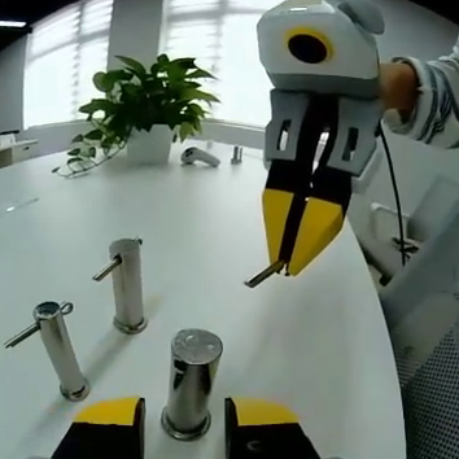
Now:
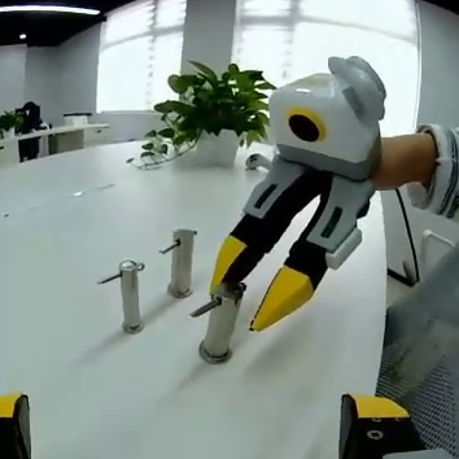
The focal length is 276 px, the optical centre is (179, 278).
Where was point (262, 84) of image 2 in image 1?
[194, 73]
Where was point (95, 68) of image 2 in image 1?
[21, 82]
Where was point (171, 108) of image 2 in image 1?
[98, 107]
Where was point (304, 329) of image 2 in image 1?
[299, 347]
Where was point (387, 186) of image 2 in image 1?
moved
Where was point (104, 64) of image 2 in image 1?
[30, 77]
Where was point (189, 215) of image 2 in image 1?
[125, 225]
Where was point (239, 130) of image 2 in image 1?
[171, 123]
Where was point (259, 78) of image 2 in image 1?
[192, 66]
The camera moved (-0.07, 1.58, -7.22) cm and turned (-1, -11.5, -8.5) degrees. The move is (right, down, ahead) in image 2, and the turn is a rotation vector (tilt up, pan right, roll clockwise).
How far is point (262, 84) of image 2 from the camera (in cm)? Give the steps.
In image 1: (194, 73)
Lens distortion: too large to triangulate
Depth by eye ≈ 66.7 cm
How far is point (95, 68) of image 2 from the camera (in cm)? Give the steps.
In image 1: (21, 82)
Lens distortion: too large to triangulate
Depth by eye ≈ 318.1 cm
